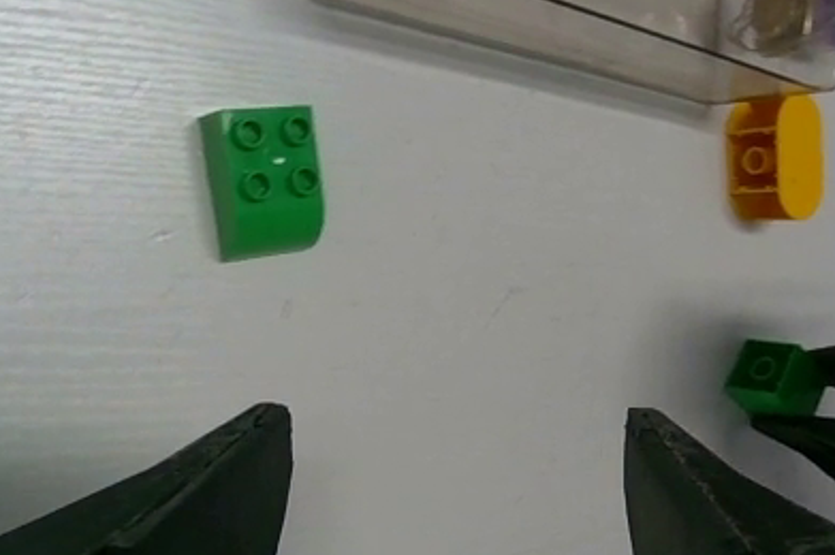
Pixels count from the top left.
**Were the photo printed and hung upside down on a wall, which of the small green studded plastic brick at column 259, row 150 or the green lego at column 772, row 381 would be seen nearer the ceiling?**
the green lego

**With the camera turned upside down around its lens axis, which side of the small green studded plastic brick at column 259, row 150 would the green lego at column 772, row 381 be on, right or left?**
left

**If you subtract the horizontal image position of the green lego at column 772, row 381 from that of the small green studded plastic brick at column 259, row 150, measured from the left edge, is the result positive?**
no

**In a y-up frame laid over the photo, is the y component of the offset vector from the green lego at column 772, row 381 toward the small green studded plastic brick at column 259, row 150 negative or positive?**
positive

